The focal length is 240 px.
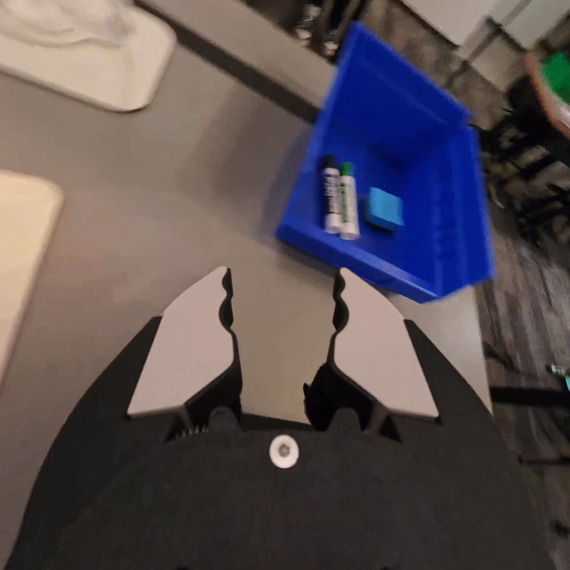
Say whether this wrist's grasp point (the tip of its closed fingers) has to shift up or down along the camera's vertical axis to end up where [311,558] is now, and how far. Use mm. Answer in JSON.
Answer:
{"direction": "down", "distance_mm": 51}

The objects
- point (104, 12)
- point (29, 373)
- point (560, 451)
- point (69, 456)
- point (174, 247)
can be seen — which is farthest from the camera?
point (560, 451)

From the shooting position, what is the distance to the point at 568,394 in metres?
1.016

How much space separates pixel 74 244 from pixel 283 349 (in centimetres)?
20.0

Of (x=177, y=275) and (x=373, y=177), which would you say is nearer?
(x=177, y=275)

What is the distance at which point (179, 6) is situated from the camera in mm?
337

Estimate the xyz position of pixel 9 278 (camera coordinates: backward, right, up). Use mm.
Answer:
(-173, -200, 5)

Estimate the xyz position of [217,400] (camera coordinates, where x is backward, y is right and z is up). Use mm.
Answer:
(-69, -20, -33)

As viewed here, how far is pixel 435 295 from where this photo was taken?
268 mm

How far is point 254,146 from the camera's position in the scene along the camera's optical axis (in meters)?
0.309

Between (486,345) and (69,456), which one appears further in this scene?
(486,345)

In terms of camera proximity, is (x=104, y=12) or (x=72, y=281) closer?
(x=72, y=281)

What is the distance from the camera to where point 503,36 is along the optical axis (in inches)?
184.40

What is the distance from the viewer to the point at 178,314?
0.091m

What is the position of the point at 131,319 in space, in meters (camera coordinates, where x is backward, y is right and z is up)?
(-0.194, -0.125, -0.028)

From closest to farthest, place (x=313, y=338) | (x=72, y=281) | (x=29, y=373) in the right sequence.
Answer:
(x=29, y=373)
(x=72, y=281)
(x=313, y=338)

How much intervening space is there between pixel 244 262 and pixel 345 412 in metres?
0.206

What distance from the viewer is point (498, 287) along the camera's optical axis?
1835 millimetres

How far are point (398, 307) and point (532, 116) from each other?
2298 mm

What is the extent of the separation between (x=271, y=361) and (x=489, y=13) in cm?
616.6

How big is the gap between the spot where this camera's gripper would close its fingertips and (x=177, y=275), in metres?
0.123

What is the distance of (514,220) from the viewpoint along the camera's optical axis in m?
2.341

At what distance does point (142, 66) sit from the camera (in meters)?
0.275

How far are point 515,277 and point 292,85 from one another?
250.5cm

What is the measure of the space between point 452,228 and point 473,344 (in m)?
0.177

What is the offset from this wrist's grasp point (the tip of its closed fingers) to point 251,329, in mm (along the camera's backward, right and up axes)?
(-85, -31, -51)

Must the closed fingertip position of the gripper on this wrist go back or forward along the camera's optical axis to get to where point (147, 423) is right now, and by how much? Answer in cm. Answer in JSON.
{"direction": "back", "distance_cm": 8.7}
